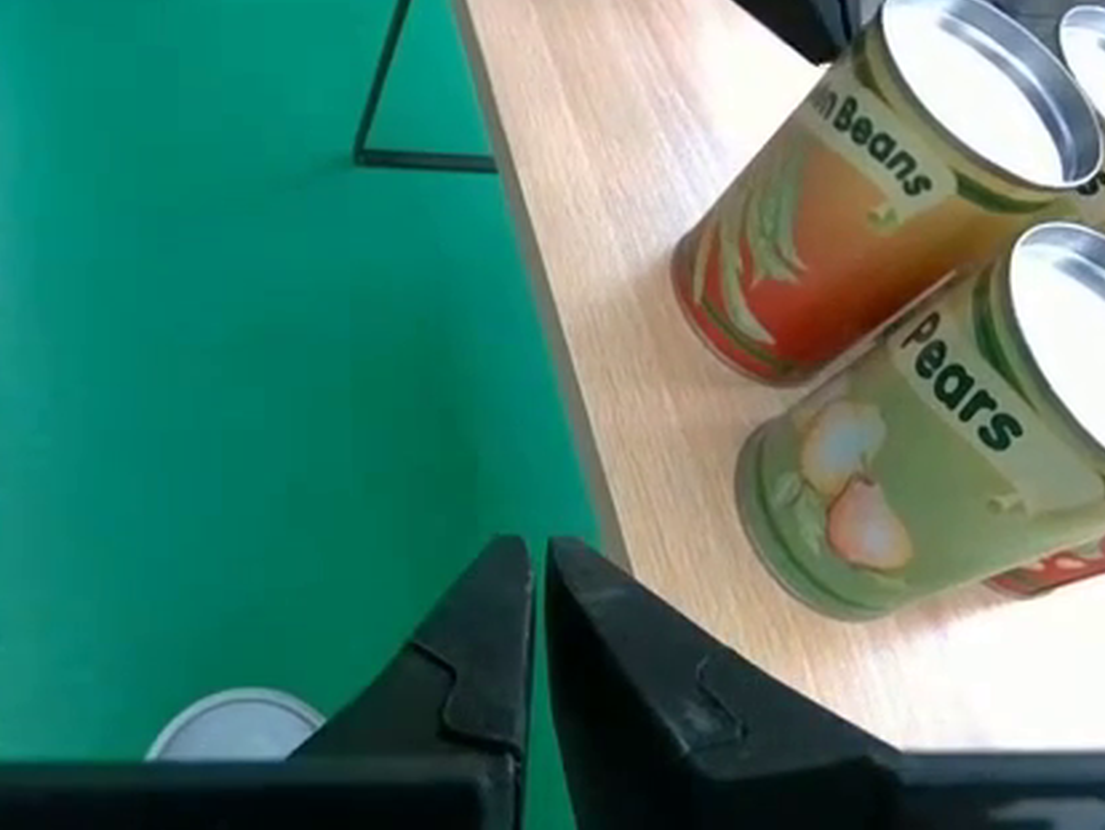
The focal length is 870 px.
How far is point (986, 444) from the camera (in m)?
0.186
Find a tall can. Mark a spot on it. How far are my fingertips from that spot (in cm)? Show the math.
Where the fingertips would meet: pixel (557, 587), depth ≈ 10.9 cm
Tall can: pixel (1039, 415), depth ≈ 17.5 cm
Forward = object depth - fingertip depth = 17.5 - 10.9 = 6.6 cm
Right of the fingertips ≈ 10.4 cm
Down from the fingertips ≈ -2.3 cm
Straight-line distance = √(forward² + right² + down²) = √(6.6² + 10.4² + (-2.3)²) = 12.5 cm
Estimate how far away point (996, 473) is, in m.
0.187
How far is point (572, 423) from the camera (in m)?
0.260
